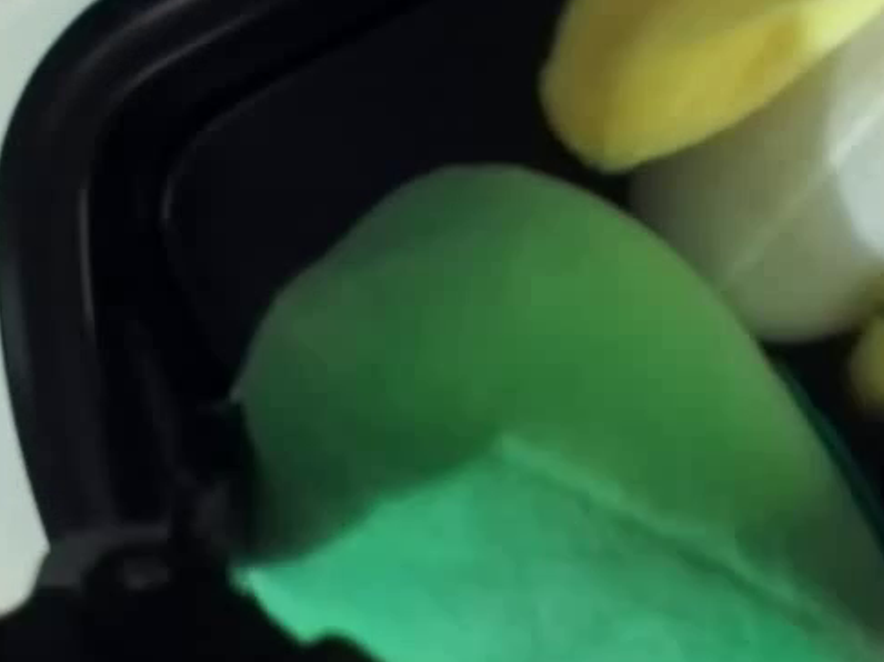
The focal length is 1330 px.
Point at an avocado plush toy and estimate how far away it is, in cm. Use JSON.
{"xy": [568, 521], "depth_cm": 13.9}
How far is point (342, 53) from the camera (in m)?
0.197
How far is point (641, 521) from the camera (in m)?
0.138
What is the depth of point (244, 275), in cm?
20.1
